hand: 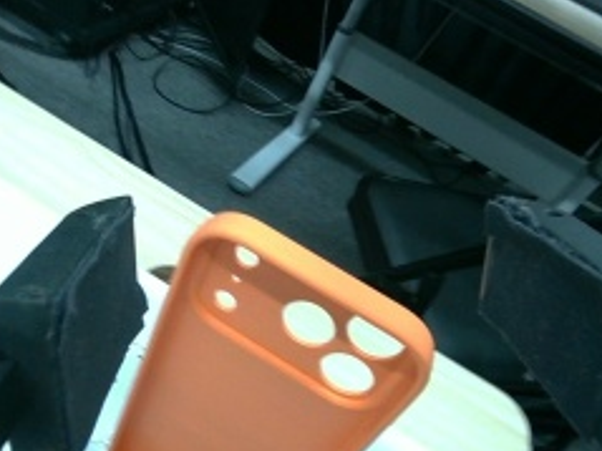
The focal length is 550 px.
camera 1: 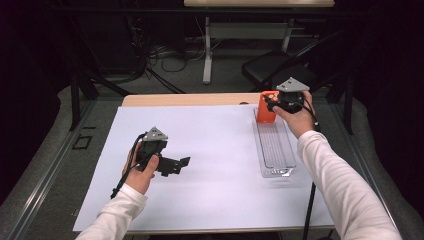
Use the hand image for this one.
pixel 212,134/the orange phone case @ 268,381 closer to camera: the orange phone case @ 268,381
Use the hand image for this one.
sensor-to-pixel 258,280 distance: 16.1 centimetres
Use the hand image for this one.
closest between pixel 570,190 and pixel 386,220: pixel 386,220
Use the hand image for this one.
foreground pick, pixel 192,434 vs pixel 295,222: pixel 192,434
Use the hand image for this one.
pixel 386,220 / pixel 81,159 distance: 57.1 centimetres
